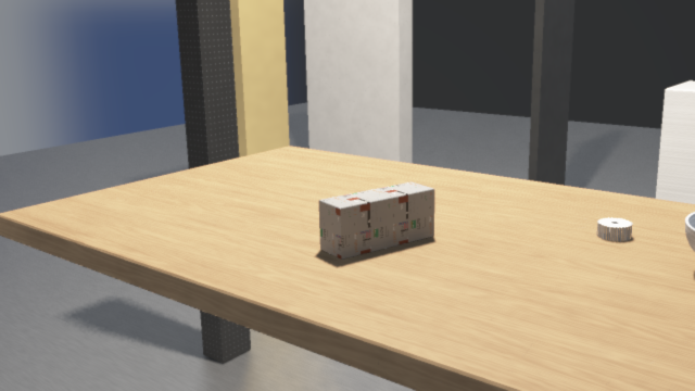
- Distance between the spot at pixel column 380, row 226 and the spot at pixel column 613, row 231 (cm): 25.5 centimeters
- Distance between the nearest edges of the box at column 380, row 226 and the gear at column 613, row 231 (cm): 18.0 centimeters
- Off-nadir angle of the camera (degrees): 75 deg
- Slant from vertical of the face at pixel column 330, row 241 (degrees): 0 deg
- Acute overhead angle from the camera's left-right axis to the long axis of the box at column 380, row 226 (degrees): 34 deg
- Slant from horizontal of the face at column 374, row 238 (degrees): 90 deg
